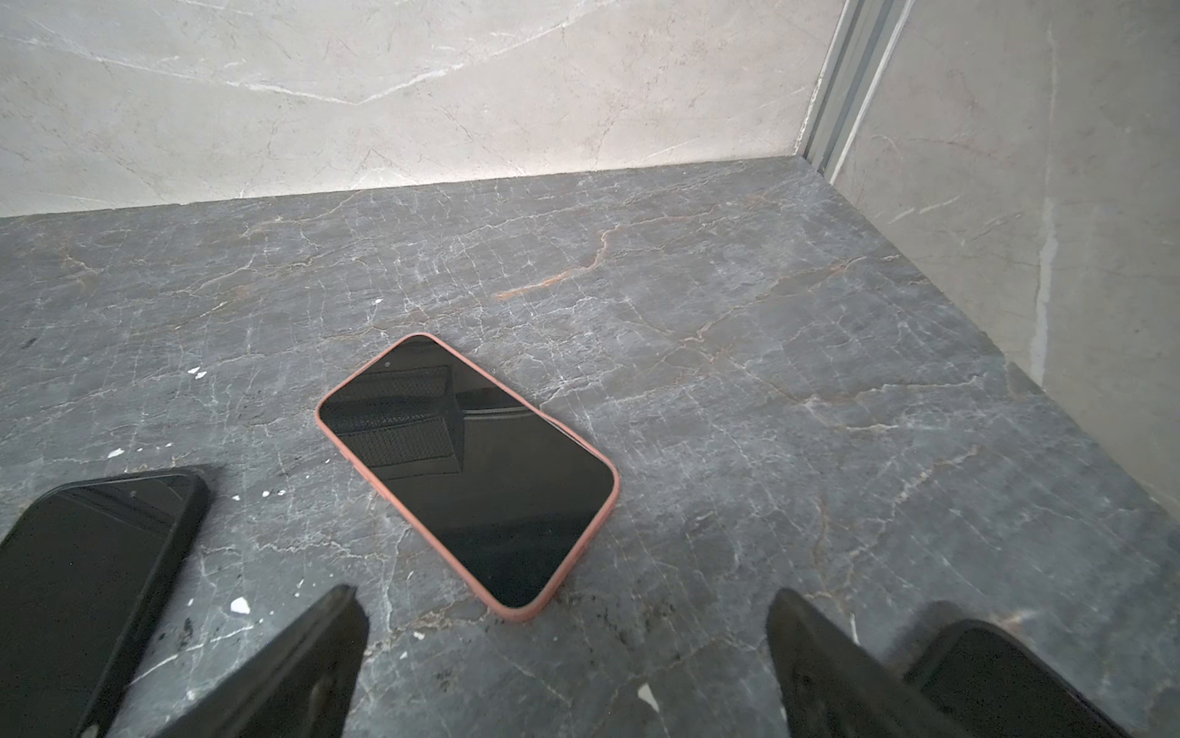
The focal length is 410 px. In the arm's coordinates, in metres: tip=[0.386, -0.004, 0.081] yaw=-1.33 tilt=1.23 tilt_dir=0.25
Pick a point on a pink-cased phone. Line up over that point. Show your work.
Pink-cased phone: pixel (466, 469)
Where the gripper would land: (576, 671)
Offset right in the picture ≈ -0.050 m
Offset up in the picture ≈ 0.070 m
Picture right, in the arm's axes = (cos(yaw), sin(yaw)) = (cos(-1.33), sin(-1.33)) = (0.238, -0.971)
Picture up, in the arm's axes = (-sin(yaw), cos(yaw)) = (0.971, 0.238)
Move = offset right · picture right + offset up · picture up = -0.050 · (0.238, -0.971) + 0.070 · (0.971, 0.238) = (0.056, 0.065) m
Target = tip + move = (0.386, -0.004) + (0.056, 0.065) = (0.442, 0.061) m
Distance to move = √(0.056² + 0.065²) = 0.086 m
Lined up before moving (within 0.02 m)? 0.086 ≥ 0.02, so no
